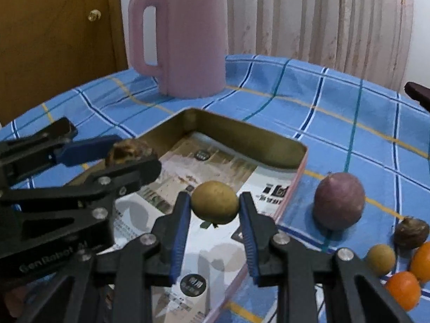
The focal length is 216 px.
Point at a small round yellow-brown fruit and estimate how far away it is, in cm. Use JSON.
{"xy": [215, 201], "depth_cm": 10.8}
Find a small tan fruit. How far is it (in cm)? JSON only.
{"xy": [380, 259], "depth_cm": 11.2}
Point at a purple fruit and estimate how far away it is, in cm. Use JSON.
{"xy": [338, 203], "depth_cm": 14.2}
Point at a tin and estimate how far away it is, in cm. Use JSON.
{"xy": [247, 129], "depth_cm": 22.6}
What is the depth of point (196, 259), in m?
0.149
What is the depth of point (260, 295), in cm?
12.3
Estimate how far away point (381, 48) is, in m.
1.353
